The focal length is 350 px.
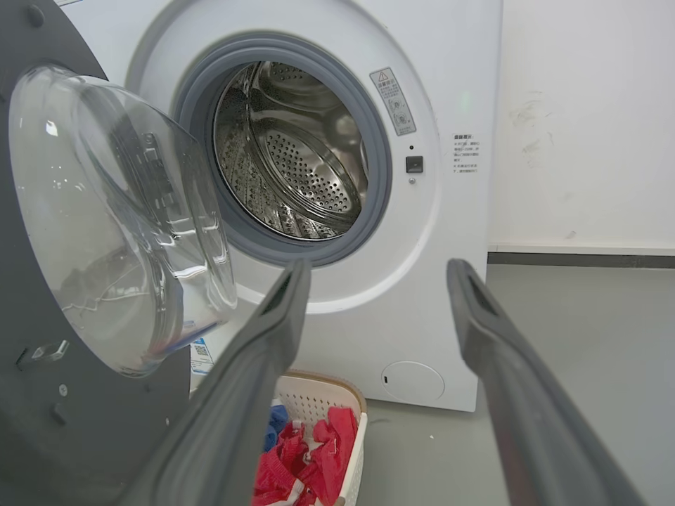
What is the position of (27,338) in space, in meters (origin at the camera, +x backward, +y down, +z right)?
(-0.192, 0.045, -0.162)

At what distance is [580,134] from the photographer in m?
0.832

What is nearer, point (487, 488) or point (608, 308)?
point (487, 488)

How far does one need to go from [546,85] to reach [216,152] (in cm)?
79.2

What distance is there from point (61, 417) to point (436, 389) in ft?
1.785

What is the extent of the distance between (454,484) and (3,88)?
0.691 metres

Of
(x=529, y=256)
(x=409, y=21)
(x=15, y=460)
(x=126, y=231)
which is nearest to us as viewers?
(x=15, y=460)

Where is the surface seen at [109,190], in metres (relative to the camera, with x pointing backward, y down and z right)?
(-0.276, -0.048, -0.171)

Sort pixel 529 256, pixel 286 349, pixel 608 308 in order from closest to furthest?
pixel 286 349
pixel 608 308
pixel 529 256

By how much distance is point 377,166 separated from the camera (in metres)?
0.462

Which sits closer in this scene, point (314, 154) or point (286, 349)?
point (286, 349)

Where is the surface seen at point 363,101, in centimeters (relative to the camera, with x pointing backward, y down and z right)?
(-42.9, -19.0, 3.3)

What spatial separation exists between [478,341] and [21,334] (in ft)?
0.738

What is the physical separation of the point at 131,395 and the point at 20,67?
0.800 feet

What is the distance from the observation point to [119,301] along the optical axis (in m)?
0.265

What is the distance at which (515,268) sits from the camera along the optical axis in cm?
103.9

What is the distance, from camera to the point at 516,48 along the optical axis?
795 mm

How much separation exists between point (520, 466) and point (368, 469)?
62.3cm

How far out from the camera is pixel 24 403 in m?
0.180

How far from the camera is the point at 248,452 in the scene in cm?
7.1

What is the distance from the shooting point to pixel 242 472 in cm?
6.8

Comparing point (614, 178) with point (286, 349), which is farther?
point (614, 178)

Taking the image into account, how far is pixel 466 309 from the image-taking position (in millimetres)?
84
